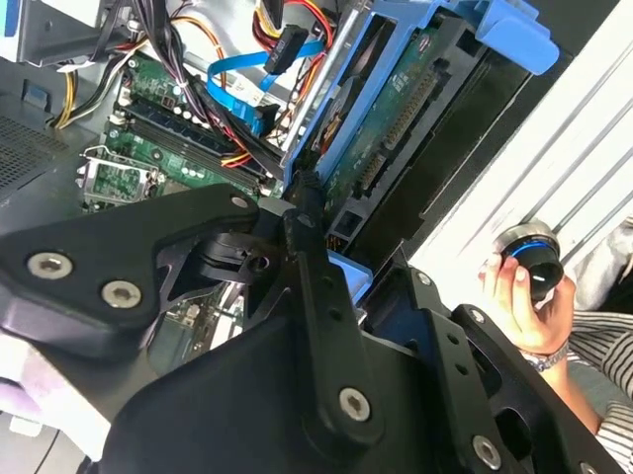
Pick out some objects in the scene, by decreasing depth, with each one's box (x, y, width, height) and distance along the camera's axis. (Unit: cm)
silver wristwatch: [520, 341, 49, 31]; 47.6 cm
green motherboard: [147, 289, 75, 86]; 45.8 cm
green motherboard: [86, 54, 176, 157]; 38.3 cm
black RAM slot: [126, 101, 138, 87]; 36.6 cm
black RAM slot: [125, 97, 109, 60]; 35.7 cm

